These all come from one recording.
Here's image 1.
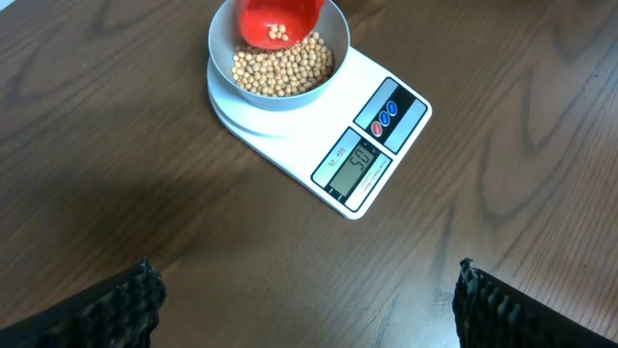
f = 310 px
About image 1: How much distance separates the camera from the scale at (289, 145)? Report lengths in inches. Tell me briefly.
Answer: 12.0 inches, roughly.
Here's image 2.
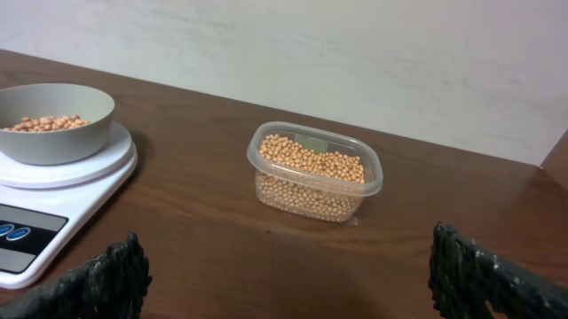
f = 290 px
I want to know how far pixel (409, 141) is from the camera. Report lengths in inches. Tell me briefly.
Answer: 24.0 inches or so.
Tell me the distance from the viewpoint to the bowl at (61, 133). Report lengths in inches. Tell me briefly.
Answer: It's about 10.6 inches away.
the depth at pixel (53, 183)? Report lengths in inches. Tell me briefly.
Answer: About 11.2 inches from the camera.
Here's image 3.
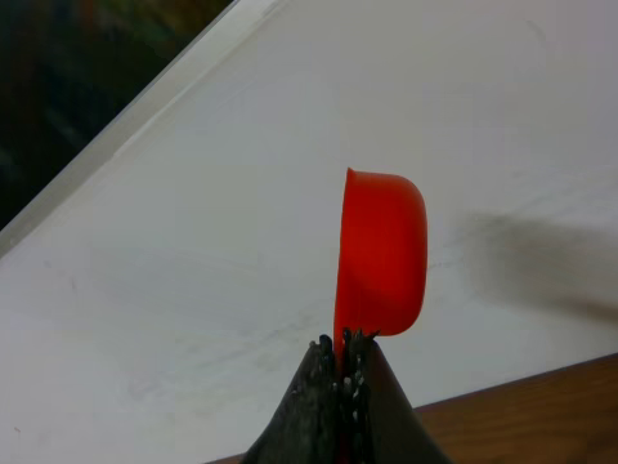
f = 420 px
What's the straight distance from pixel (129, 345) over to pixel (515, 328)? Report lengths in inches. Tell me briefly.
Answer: 15.7 inches
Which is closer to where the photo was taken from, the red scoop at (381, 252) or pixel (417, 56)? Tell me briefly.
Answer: It's the red scoop at (381, 252).
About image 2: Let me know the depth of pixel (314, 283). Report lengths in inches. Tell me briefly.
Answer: 11.0 inches.
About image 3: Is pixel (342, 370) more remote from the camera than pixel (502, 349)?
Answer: No.
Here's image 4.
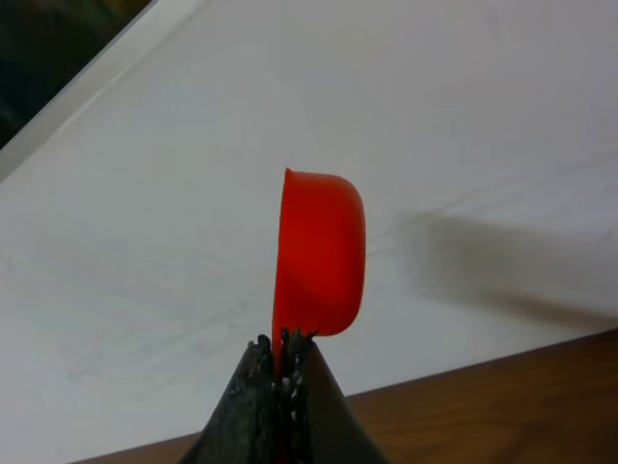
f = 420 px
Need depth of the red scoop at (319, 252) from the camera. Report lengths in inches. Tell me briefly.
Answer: The red scoop at (319, 252) sits about 4.2 inches away.
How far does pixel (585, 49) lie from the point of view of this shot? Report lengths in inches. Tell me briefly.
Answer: I'd estimate 9.4 inches.
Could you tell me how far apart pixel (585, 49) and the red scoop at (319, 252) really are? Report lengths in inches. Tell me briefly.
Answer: About 8.8 inches apart.
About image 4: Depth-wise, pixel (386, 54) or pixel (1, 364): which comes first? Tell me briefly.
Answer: Pixel (386, 54) is the nearer one.
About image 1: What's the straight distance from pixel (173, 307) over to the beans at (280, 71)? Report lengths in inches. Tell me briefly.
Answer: Somewhere around 9.3 inches.
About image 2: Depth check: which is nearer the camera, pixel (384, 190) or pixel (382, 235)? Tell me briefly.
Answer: Pixel (382, 235) is closer.
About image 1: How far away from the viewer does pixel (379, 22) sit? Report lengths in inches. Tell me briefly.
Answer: 15.0 inches.
